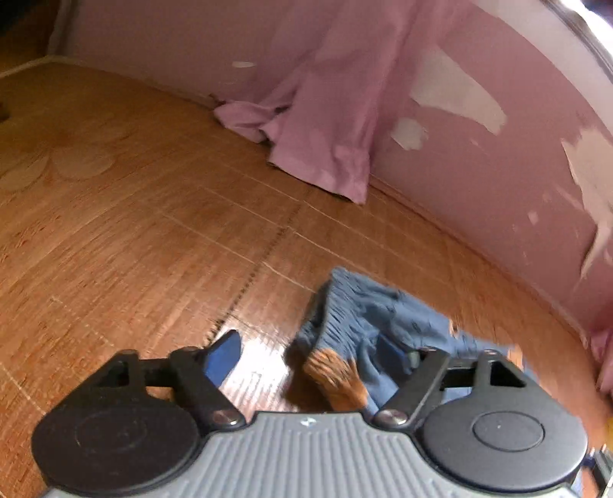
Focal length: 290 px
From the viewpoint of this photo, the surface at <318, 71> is 35 centimeters away.
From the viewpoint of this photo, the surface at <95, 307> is 13 centimeters away.
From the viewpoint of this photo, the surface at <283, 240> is 25 centimeters away.
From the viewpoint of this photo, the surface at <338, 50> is 33 centimeters away.
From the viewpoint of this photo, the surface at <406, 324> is 17 centimeters away.
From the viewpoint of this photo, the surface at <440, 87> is 38 centimeters away.
